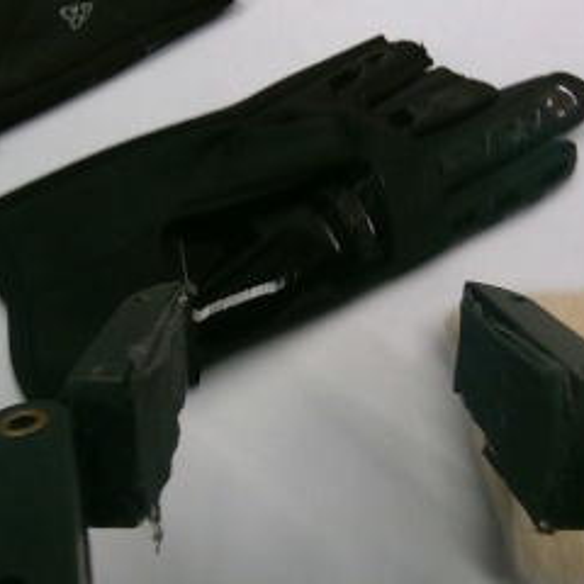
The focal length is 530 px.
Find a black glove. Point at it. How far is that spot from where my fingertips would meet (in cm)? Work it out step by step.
Where the fingertips would meet: pixel (318, 322), depth ≈ 11.2 cm
Black glove: pixel (290, 198), depth ≈ 16.9 cm
Forward = object depth − fingertip depth = 16.9 − 11.2 = 5.7 cm
Right of the fingertips ≈ -0.4 cm
Down from the fingertips ≈ -3.6 cm
Total distance = √(forward² + right² + down²) = √(5.7² + (-0.4)² + (-3.6)²) = 6.8 cm
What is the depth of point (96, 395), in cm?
6.6
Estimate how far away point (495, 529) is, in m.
0.135
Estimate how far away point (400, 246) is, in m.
0.167
